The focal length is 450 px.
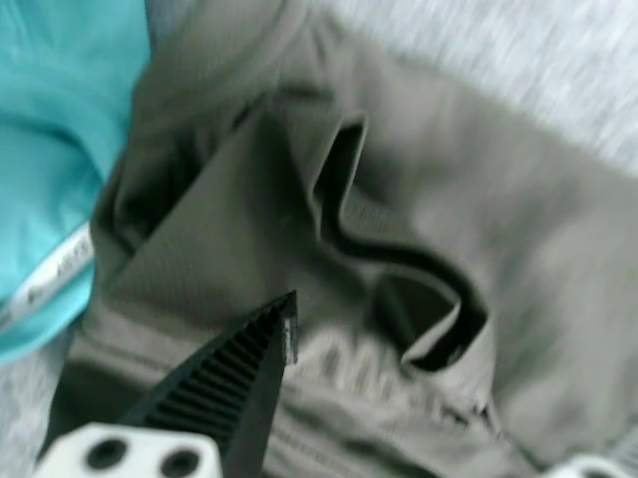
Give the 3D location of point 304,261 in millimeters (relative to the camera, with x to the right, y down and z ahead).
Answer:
(-5, 7, 149)

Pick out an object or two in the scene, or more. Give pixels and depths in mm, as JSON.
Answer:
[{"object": "teal shirt", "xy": [60, 150], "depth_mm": 135}]

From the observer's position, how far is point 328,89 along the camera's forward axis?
0.149 meters

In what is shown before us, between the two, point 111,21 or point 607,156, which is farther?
point 607,156

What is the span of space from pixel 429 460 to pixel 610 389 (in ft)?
0.245

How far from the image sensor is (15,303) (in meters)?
0.143

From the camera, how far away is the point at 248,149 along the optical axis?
0.470 feet

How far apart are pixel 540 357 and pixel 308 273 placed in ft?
0.301

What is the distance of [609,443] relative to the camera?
17.1 centimetres

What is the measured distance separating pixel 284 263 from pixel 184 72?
6.7 centimetres

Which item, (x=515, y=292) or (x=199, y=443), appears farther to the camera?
(x=515, y=292)

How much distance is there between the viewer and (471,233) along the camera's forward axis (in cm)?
16.0

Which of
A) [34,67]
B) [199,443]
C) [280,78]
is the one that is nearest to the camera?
[199,443]

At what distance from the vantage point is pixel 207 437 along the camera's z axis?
78 mm

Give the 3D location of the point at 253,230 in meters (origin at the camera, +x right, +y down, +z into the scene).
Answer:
(-0.021, -0.003, 0.145)

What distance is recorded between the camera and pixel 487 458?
164 mm

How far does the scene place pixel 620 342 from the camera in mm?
170

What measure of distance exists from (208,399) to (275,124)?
8.8 cm
